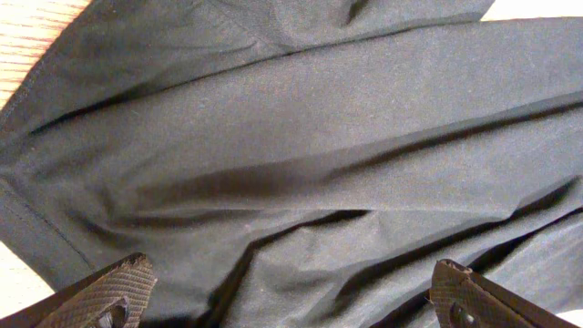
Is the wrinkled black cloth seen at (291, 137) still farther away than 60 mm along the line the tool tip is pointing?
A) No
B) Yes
B)
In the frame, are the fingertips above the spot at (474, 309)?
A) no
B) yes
B)
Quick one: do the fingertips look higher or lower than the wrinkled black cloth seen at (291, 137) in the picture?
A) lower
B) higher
A)
